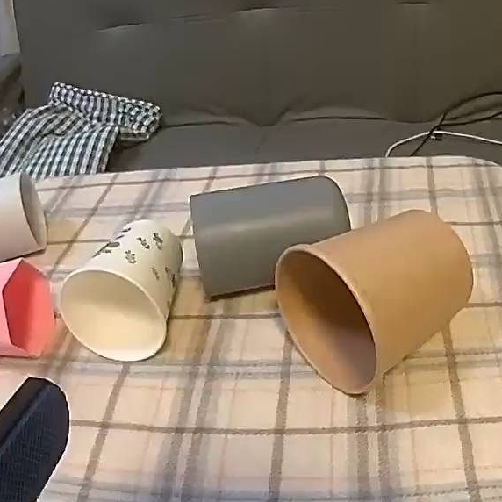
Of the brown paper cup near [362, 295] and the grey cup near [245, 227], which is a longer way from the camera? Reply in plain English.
Given the brown paper cup near [362, 295] and the grey cup near [245, 227], the farther one from the lens is the grey cup.
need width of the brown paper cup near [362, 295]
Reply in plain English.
The brown paper cup near [362, 295] measures 8 centimetres across.
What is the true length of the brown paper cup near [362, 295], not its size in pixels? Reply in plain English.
The real-world length of the brown paper cup near [362, 295] comes to approximately 12 centimetres.
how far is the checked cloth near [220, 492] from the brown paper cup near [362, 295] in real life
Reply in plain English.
In the real scene, the brown paper cup near [362, 295] and the checked cloth near [220, 492] are separated by 13 centimetres, point to point.
